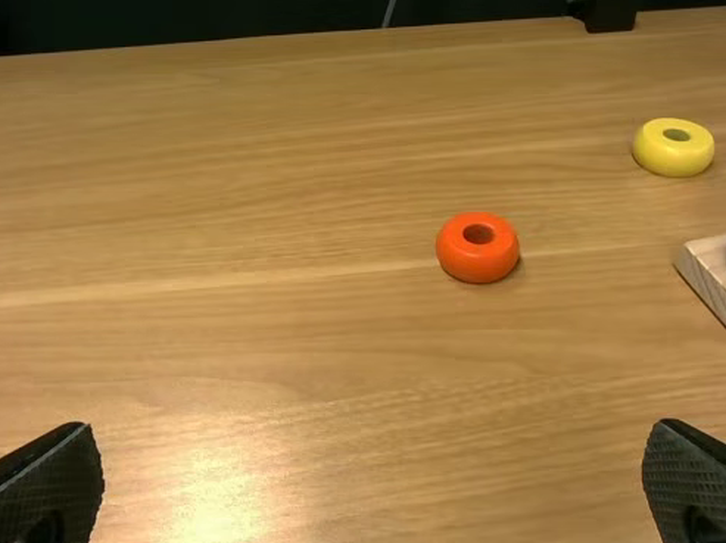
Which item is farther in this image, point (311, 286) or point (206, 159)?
point (206, 159)

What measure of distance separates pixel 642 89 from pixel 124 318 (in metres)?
0.420

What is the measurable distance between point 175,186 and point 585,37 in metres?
0.405

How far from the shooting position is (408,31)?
563 millimetres

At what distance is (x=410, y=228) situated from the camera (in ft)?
1.109

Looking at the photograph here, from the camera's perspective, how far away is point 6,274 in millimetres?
324

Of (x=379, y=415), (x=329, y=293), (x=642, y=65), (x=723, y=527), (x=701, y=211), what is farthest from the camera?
(x=642, y=65)

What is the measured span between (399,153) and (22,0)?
42.7cm

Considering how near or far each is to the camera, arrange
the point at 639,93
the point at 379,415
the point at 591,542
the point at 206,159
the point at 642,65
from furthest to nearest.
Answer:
the point at 642,65, the point at 639,93, the point at 206,159, the point at 379,415, the point at 591,542

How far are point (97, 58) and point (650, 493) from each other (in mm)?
603

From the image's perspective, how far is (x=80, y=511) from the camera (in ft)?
0.250

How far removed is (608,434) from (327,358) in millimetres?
125

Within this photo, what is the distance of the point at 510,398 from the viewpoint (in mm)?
251

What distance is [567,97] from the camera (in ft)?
1.473

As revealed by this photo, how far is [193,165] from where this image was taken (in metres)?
0.398

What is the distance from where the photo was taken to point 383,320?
0.941 ft

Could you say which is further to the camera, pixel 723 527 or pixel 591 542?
pixel 591 542

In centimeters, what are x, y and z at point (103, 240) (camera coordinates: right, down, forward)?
(-15.4, -1.8, 34.3)

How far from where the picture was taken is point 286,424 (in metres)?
0.246

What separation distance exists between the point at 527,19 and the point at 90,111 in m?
0.420

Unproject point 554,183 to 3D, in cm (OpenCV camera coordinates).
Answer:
(12.2, -5.7, 36.6)

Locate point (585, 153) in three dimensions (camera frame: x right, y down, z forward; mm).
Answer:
(152, -80, 389)

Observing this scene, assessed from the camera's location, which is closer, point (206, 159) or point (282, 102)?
point (206, 159)
